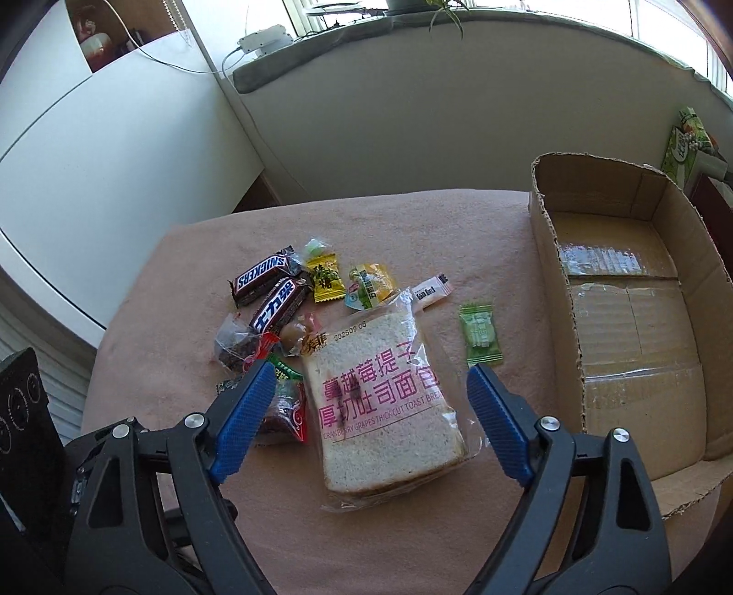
<question>Camera distance of the surface at (278, 292), in centimeters? Return JSON.</question>
<answer>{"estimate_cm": 23.8}</answer>
<question>Camera distance of the surface at (419, 522), in centimeters? Return JSON.</question>
<answer>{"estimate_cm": 12.4}</answer>
<question>Camera distance of the surface at (435, 259), in centimeters? Return JSON.</question>
<answer>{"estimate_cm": 23.3}</answer>
<question>Camera distance of the surface at (217, 154), in centimeters? Return JSON.</question>
<answer>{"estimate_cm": 59.0}</answer>
<question>Camera distance of the surface at (171, 397), in centimeters? Return JSON.</question>
<answer>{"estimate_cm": 22.2}</answer>
<question>Camera distance of the surface at (272, 194), in centimeters? Return JSON.</question>
<answer>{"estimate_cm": 84.7}</answer>
